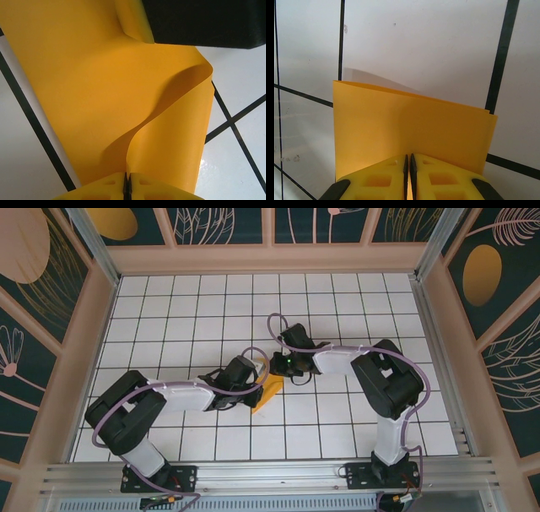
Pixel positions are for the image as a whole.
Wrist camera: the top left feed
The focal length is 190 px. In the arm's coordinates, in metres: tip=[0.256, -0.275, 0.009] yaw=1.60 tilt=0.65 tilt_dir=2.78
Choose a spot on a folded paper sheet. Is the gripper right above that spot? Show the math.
Folded paper sheet: pixel (84, 93)
Where the gripper would land: (126, 179)
Gap right in the image ≈ -0.023 m
Gap up in the image ≈ 0.044 m
Image right, in the arm's axes = (cos(yaw), sin(yaw)) = (cos(1.60), sin(1.60)) = (-0.029, 1.000)
Image up, in the arm's axes = (-sin(yaw), cos(yaw)) = (-1.000, -0.029)
Move = gap right × image right + gap up × image up = -0.023 × (-0.029, 1.000) + 0.044 × (-1.000, -0.029) = (-0.043, -0.024) m
New position = tip + move = (0.256, -0.275) + (-0.043, -0.024) = (0.213, -0.299) m
Length of the move = √((-0.043)² + (-0.024)²) = 0.049 m
Lined up (within 0.02 m)? 0.049 ≥ 0.02, so no
